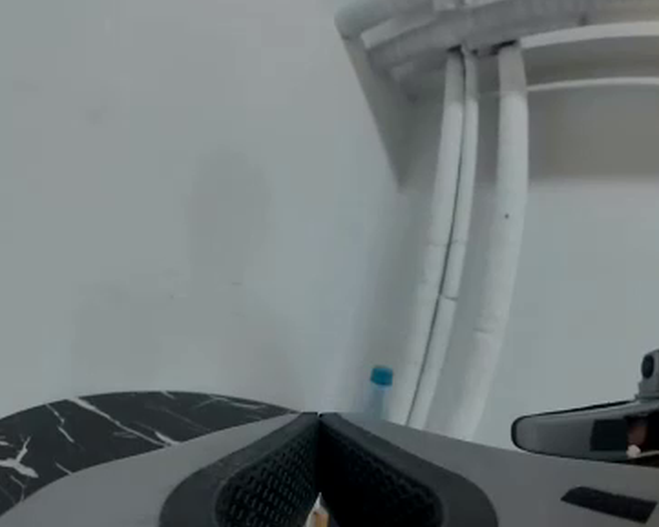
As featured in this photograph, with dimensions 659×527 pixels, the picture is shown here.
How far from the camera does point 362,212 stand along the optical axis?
39.01 inches

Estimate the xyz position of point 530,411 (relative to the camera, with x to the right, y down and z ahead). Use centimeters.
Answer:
(60.2, 42.6, 65.9)

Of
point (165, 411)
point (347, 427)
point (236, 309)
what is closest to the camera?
point (347, 427)

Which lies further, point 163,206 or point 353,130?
point 353,130

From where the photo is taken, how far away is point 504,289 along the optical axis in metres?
0.631

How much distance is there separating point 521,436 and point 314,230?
2.449 ft

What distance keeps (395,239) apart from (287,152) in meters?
0.568

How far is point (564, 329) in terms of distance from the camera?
667 millimetres

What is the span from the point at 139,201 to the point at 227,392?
51.5 cm

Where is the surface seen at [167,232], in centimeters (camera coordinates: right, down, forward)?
(-35.0, -7.1, 53.8)

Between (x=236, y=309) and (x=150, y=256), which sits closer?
(x=150, y=256)

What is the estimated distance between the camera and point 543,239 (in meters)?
0.761

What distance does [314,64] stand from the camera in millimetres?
799

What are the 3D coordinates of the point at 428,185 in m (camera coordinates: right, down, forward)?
(0.401, -0.320, 1.081)

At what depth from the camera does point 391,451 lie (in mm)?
73

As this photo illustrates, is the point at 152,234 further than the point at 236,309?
No

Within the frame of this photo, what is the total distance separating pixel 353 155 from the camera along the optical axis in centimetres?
94.6

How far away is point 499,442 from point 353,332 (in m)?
0.609

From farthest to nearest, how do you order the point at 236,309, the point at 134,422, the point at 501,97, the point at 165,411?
1. the point at 501,97
2. the point at 236,309
3. the point at 165,411
4. the point at 134,422

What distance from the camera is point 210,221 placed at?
1.994 feet

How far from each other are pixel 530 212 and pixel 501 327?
43.6 centimetres

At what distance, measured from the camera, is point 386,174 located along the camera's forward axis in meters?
1.087

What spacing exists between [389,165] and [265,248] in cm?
67.8
